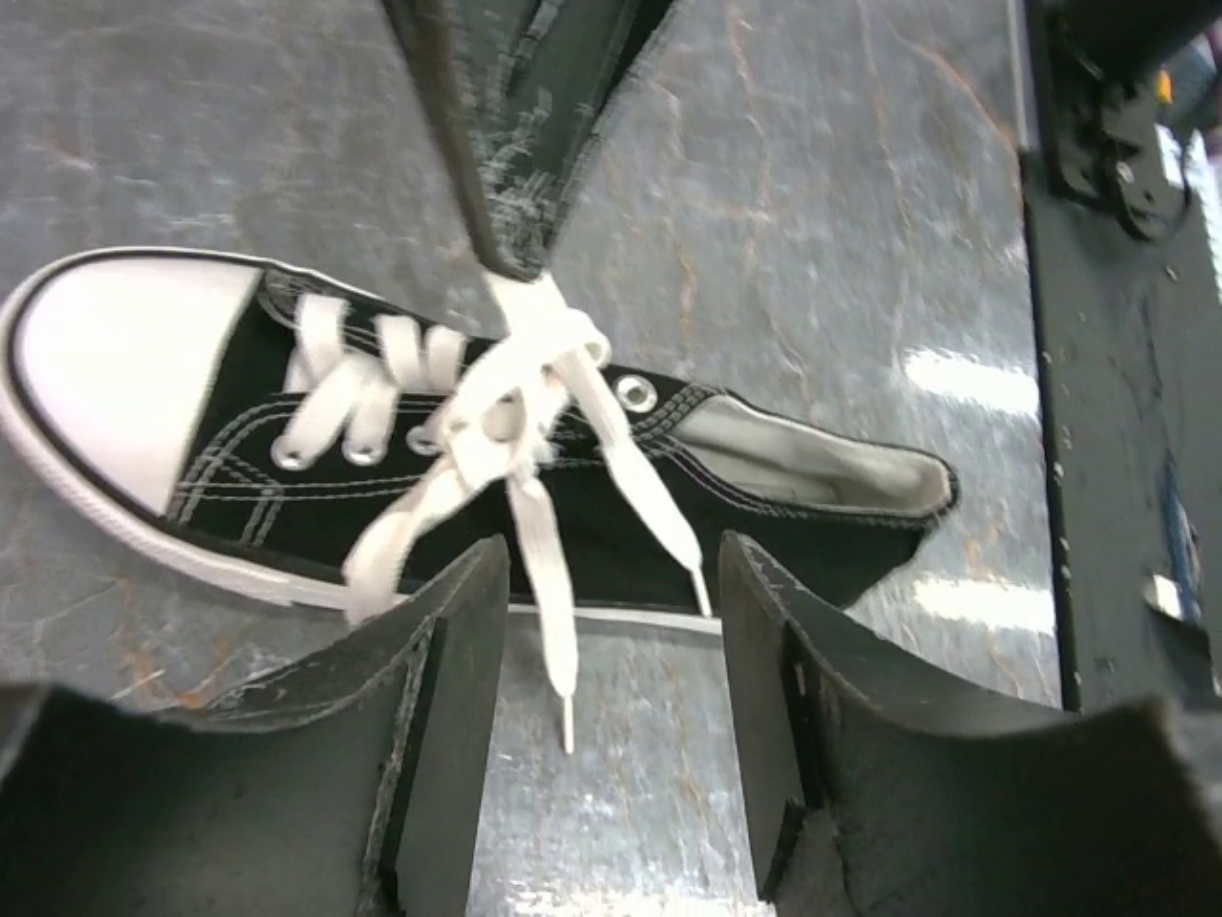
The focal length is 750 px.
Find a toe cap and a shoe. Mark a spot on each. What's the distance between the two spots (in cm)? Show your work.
Toe cap: at (121, 342), depth ~ 18.1 cm
Shoe: at (239, 411), depth ~ 18.5 cm
Offset in the image plane ~ 3.2 cm
Depth offset = 18.5 - 18.1 = 0.4 cm
Straight-line distance = sqrt(offset in the image plane**2 + depth offset**2) = sqrt(3.2**2 + 0.4**2) = 3.2 cm
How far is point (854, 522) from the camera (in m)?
0.21
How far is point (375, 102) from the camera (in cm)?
27.3
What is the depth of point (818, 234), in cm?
31.6
